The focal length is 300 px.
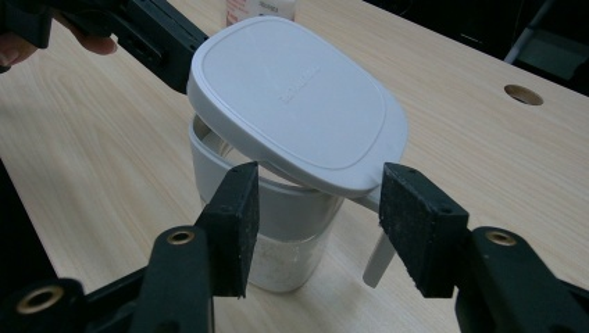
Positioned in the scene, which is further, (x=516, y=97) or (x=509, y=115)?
(x=516, y=97)

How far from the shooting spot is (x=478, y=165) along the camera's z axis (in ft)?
0.959

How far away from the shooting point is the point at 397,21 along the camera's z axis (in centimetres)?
53.9

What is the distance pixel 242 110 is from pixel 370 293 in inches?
6.08

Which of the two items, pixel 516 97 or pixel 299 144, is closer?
pixel 299 144

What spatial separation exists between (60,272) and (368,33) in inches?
19.02

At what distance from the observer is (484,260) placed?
0.058 m

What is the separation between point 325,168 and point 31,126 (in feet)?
0.957

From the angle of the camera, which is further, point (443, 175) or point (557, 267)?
point (443, 175)

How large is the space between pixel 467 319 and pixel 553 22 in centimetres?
172.9

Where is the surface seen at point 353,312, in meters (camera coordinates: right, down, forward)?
(0.036, 0.090, 0.184)

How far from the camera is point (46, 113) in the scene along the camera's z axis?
274 mm

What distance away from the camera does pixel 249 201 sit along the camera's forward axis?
0.251ft

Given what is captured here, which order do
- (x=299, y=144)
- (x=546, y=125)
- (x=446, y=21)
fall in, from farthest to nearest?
1. (x=446, y=21)
2. (x=546, y=125)
3. (x=299, y=144)

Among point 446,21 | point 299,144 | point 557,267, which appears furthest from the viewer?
point 446,21

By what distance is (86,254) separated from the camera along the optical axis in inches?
7.46

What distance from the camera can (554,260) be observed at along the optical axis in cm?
22.8

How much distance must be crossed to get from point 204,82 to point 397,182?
0.217 ft

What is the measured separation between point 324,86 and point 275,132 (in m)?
0.041

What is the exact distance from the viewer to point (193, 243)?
6.0cm

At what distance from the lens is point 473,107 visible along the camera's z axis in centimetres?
36.6

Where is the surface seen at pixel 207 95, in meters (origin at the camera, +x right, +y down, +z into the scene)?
(-0.027, -0.022, 0.094)

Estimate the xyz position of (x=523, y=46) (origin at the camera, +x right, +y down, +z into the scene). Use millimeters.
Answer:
(1047, -550, 1370)
